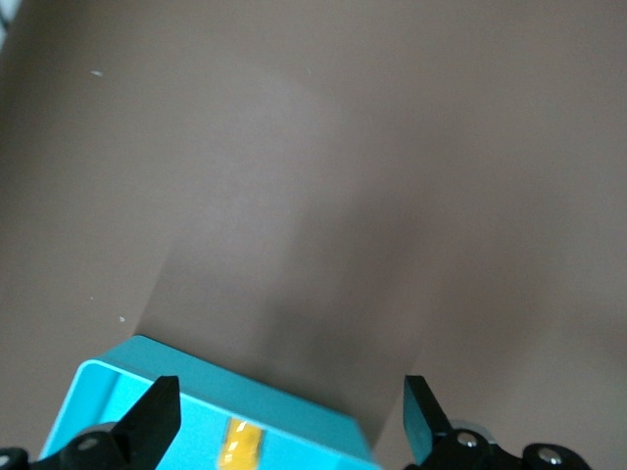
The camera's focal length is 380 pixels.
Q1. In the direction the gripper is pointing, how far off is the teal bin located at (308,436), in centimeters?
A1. ~21 centimeters.

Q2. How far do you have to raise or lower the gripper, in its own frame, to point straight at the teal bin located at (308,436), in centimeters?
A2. Down by 16 centimeters.

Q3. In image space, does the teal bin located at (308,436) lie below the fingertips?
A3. Yes.

